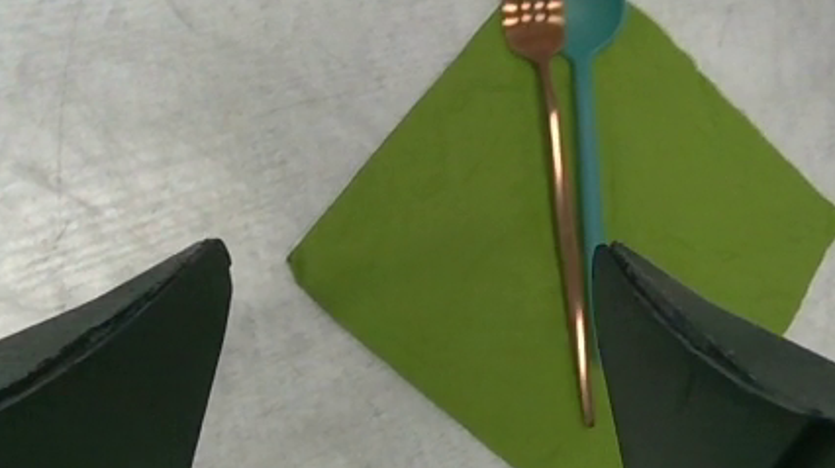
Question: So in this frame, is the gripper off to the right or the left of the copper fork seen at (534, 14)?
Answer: Left

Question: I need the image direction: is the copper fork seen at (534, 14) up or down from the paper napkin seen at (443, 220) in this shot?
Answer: Up

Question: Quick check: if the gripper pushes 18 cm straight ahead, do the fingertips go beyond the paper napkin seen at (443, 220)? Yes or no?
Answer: Yes

